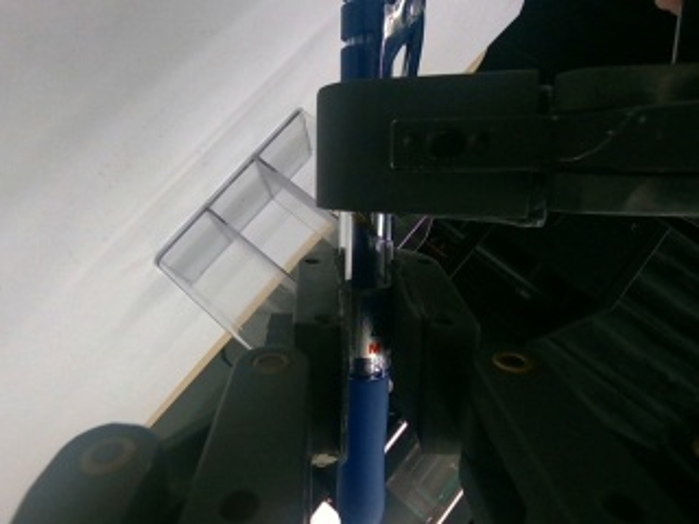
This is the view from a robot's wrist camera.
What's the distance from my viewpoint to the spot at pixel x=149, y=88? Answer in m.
0.181
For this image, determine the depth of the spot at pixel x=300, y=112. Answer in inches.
11.2
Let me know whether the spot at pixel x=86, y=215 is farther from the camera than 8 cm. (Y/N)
Y.
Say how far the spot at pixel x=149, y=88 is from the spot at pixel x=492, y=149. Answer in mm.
155
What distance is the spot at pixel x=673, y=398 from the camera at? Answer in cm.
218.0
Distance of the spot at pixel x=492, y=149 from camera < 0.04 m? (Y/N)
N.
